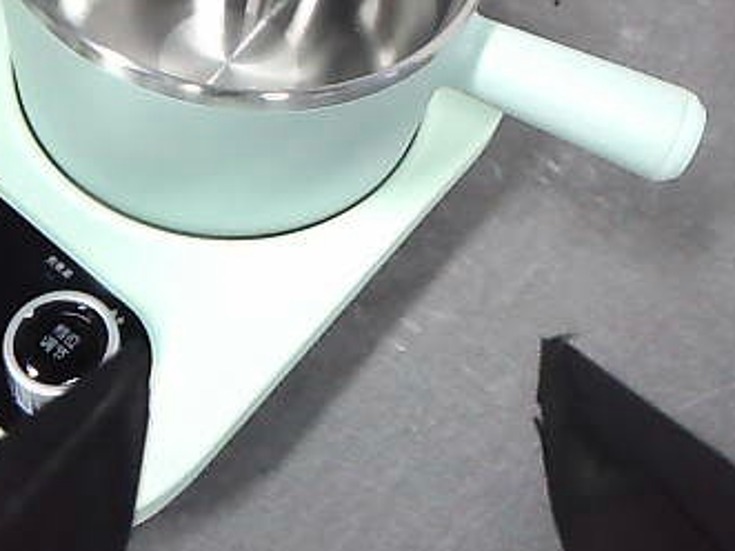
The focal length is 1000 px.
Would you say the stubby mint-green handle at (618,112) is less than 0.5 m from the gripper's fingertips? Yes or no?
yes
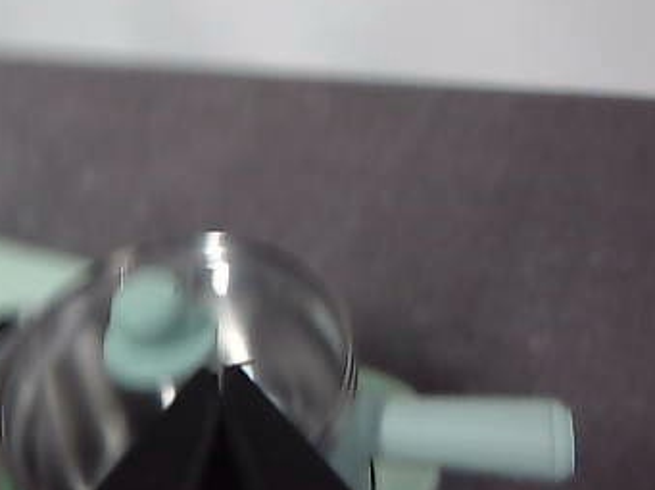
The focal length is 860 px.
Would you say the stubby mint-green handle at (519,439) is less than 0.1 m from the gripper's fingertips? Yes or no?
no
